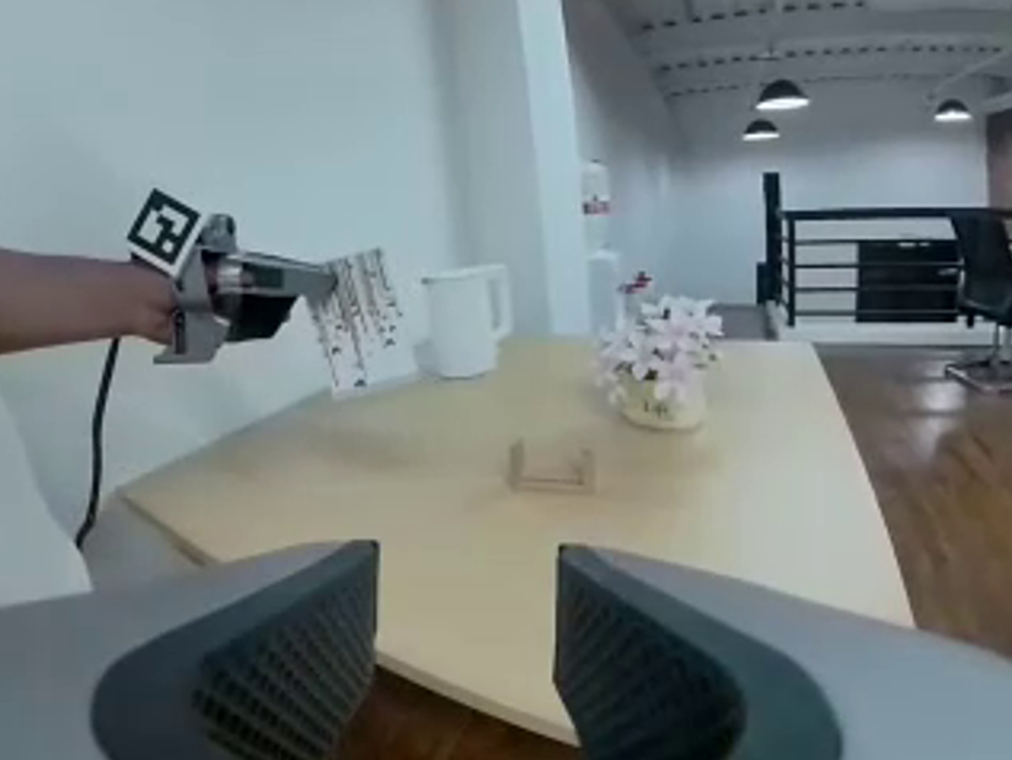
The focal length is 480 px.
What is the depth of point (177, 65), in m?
0.733
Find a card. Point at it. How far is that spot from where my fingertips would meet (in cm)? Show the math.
Where the fingertips would meet: pixel (436, 541), depth ≈ 10.7 cm
Card: pixel (365, 340), depth ≈ 45.7 cm
Ahead = object depth - fingertip depth = 45.7 - 10.7 = 35.0 cm
Right of the fingertips ≈ -9.0 cm
Down from the fingertips ≈ -2.8 cm
Straight-line distance = √(ahead² + right² + down²) = √(35.0² + (-9.0)² + (-2.8)²) = 36.2 cm
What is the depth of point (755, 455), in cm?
58.4
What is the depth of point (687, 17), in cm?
421.0
